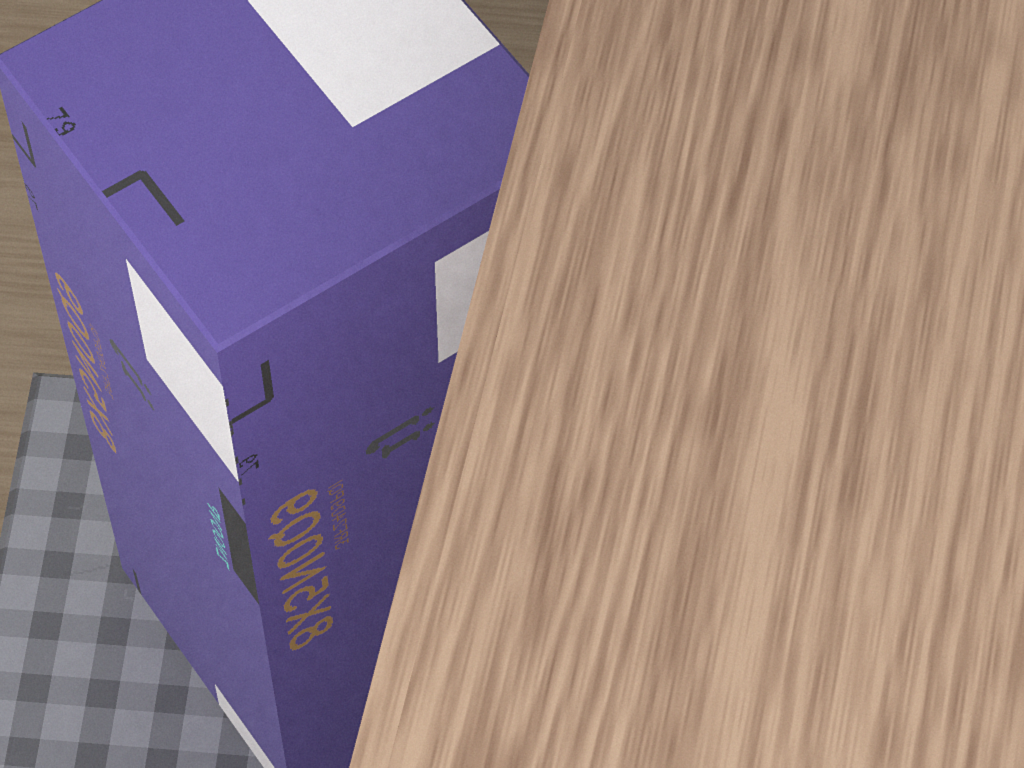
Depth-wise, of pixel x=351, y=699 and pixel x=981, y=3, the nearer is pixel x=981, y=3.
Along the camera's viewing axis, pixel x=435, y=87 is 19in out.
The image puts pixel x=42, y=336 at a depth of 56in.
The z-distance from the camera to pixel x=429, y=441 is 20in.
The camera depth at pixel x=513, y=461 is 13in.
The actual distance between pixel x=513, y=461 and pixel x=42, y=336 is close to 44in.
